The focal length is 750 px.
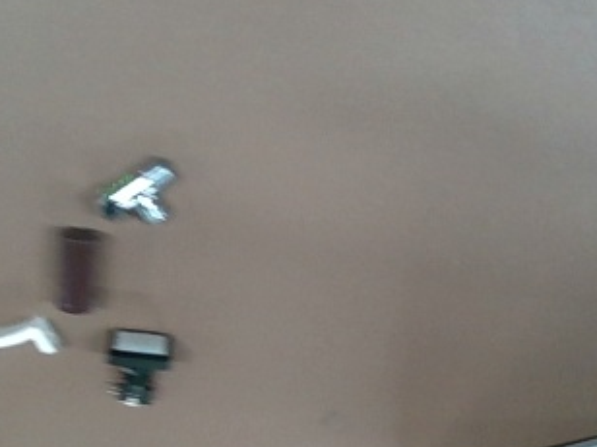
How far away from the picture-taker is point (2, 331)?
1.905 ft

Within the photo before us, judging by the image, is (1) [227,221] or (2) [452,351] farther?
(2) [452,351]

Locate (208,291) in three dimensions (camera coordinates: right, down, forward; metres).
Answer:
(-0.073, 0.055, 0.604)

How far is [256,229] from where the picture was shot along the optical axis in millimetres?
594

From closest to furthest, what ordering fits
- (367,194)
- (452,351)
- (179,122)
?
(179,122) → (367,194) → (452,351)

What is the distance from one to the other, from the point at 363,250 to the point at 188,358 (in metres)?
0.170

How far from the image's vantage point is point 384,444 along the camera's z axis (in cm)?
67.4

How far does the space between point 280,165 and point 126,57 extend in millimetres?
134

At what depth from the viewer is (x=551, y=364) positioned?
2.205 ft

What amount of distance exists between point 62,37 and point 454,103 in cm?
28.7

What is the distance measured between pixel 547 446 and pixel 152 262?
412 millimetres

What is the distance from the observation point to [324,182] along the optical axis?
1.937 feet

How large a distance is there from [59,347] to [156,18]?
267mm

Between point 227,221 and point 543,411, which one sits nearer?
point 227,221

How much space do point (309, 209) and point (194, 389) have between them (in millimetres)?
183

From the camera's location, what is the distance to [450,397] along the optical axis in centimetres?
66.9

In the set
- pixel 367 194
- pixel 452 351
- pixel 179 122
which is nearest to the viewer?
pixel 179 122

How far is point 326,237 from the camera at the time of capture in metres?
0.604

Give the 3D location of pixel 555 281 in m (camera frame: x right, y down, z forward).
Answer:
(0.219, 0.051, 0.646)

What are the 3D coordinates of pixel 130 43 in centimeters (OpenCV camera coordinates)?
(-11.7, -12.4, 54.0)

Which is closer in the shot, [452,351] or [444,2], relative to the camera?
[444,2]

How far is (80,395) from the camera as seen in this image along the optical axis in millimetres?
617

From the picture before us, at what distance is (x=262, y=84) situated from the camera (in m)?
0.561
